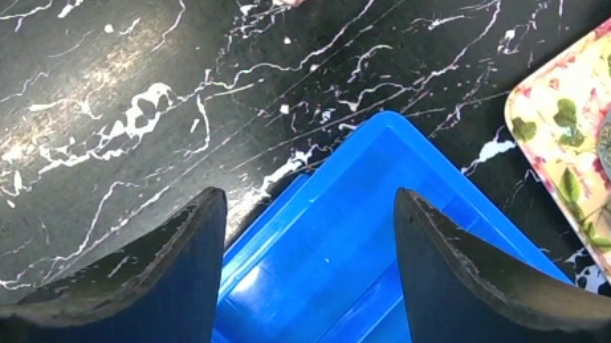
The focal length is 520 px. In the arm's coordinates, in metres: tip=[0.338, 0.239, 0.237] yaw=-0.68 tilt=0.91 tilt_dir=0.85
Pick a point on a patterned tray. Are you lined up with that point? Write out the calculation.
Patterned tray: at (555, 110)
Going straight down, the gripper lands at: (303, 181)
Error right in the image ≈ 0.187 m
Error up in the image ≈ 0.046 m
Image right, in the arm's axes = (cos(yaw), sin(yaw)) = (cos(-0.68), sin(-0.68)) = (0.778, -0.629)
Image up, in the arm's axes = (-sin(yaw), cos(yaw)) = (0.629, 0.778)
Move = error right × image right + error up × image up = 0.187 × (0.778, -0.629) + 0.046 × (0.629, 0.778) = (0.174, -0.082) m
Goal = tip + move = (0.338, 0.239) + (0.174, -0.082) = (0.512, 0.157) m
Distance to move = √(0.174² + (-0.082)²) = 0.192 m
Lined up (within 0.02 m)? 0.192 ≥ 0.02, so no
